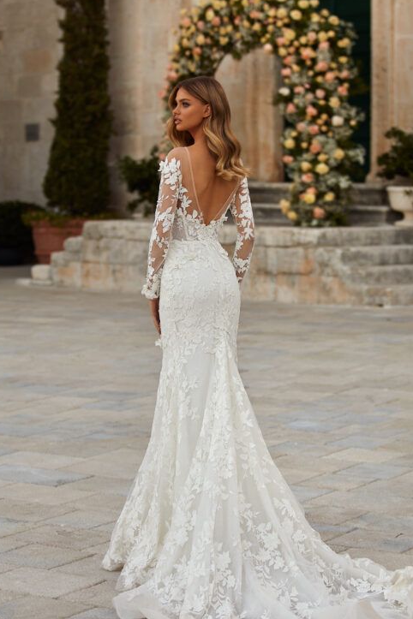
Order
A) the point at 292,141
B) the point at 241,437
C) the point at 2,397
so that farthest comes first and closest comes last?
1. the point at 292,141
2. the point at 2,397
3. the point at 241,437

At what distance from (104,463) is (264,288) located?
26.6ft

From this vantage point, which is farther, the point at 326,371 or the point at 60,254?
the point at 60,254

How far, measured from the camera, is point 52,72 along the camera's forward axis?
2032cm

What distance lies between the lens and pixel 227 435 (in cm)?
471

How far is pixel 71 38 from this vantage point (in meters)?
18.4

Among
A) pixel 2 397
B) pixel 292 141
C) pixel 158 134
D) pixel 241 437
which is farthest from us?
pixel 158 134

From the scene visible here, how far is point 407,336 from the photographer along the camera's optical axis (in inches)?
465

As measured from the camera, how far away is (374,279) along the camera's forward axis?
1433cm

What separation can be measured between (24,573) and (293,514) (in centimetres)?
100

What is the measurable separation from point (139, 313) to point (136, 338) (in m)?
1.93

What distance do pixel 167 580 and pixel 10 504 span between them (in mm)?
1643

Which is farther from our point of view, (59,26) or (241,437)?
(59,26)

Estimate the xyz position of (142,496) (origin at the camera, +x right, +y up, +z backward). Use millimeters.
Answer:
(-224, -656, -4933)

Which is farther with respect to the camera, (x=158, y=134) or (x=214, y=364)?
(x=158, y=134)

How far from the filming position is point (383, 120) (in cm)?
1615

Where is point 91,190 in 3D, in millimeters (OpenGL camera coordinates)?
(-1526, 1577, -18547)

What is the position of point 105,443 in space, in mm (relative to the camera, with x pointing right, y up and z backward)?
(-529, -703, -7375)

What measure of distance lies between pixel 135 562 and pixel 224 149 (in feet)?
4.72

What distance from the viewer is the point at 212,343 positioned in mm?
4892

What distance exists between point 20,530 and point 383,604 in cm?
170

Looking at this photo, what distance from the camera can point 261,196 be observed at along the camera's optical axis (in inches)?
659

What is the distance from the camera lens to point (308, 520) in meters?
5.74
